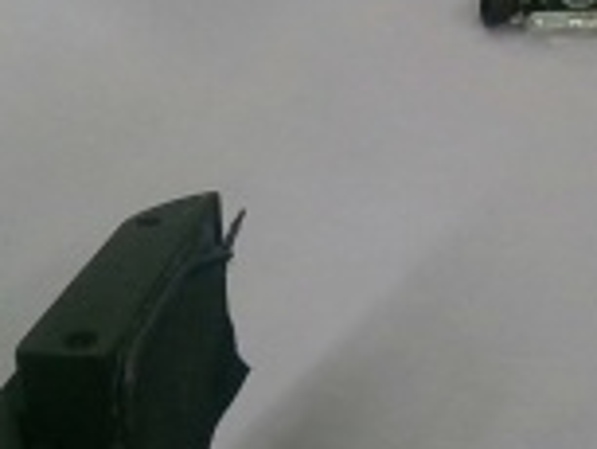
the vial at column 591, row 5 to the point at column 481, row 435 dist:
106 millimeters.
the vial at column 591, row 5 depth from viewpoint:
190 millimeters.
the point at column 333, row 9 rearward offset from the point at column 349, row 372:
47 millimeters.
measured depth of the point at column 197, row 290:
92 millimeters.
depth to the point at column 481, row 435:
139 millimeters.
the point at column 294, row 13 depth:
188 millimeters.
